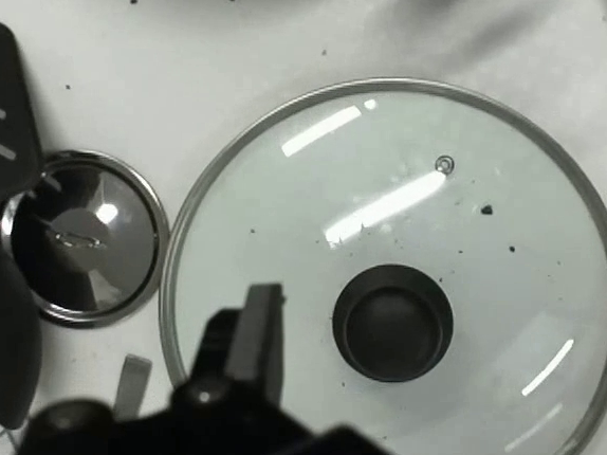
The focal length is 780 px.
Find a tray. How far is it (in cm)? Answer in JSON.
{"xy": [178, 32], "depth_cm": 43.3}
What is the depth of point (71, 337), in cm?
45.1
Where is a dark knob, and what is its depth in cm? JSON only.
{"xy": [393, 312], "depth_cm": 38.1}
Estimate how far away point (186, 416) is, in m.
0.11
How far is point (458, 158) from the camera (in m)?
0.42
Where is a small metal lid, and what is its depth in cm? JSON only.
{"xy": [84, 231], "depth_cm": 44.0}
